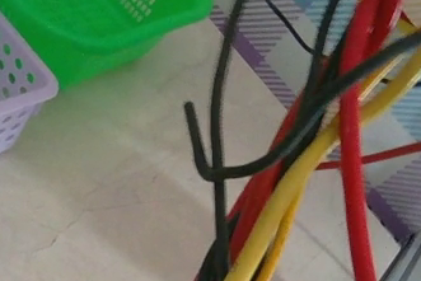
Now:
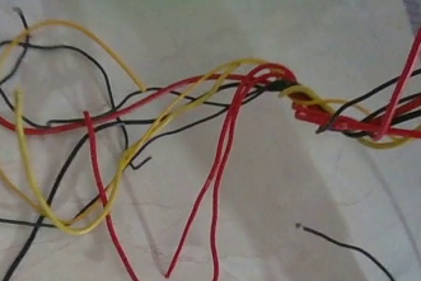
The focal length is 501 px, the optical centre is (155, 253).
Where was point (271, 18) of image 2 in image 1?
[162, 137]
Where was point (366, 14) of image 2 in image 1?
[239, 107]
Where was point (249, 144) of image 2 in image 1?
[174, 231]
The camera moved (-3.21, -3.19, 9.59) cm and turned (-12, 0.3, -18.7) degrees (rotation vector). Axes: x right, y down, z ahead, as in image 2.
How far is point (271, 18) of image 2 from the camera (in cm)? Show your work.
Same point in image 1: (162, 137)
Lens distortion: small
Without the rotation = (162, 137) rotated by (12, -0.3, 18.7) degrees = (217, 30)
Shift in x = 217 - 271 = -54 px
Pixels from centre = 217 - 155 = 62 px
Depth = (focal length * move right - pixels from centre * move ahead) / shift = (501 * (-3.21) - 62 * 9.59) / (-54) = (-1608.21 - 594.58) / (-54) = -2202.79 / (-54) = 40.8 cm
